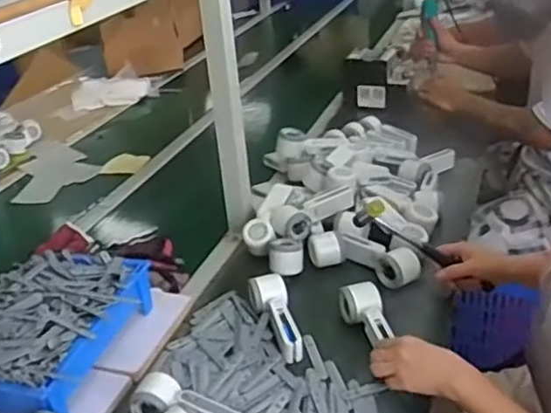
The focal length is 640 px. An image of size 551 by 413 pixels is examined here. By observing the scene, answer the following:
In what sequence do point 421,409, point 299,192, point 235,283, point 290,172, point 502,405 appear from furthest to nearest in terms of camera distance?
point 290,172
point 299,192
point 235,283
point 421,409
point 502,405

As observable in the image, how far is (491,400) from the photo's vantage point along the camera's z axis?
77.7 centimetres

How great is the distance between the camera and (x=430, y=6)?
5.354 feet

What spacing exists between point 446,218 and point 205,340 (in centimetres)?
50.2

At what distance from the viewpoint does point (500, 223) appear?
61.72 inches

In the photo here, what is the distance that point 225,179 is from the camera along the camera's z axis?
121.6 centimetres

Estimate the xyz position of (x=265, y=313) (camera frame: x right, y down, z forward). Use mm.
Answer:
(-17, 167, 1008)

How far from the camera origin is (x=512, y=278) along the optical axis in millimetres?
995

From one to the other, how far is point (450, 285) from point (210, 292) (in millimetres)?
385

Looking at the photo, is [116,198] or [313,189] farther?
[116,198]

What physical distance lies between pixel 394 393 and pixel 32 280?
547 mm

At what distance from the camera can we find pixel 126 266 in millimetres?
995

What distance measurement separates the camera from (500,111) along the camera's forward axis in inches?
57.08

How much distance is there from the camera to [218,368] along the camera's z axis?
0.917 meters

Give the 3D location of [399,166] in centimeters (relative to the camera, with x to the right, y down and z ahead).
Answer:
(26.0, -8.5, 138.4)

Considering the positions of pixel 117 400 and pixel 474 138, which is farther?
pixel 474 138

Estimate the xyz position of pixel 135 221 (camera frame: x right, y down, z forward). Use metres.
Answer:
(-0.469, 0.050, 2.133)

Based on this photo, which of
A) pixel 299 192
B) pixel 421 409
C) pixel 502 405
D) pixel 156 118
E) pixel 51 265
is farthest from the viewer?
pixel 156 118

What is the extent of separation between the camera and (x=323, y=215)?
1.191 metres

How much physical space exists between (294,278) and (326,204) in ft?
0.533

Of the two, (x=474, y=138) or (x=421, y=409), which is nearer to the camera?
(x=421, y=409)

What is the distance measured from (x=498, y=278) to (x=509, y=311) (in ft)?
1.956

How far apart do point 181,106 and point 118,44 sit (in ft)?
0.978
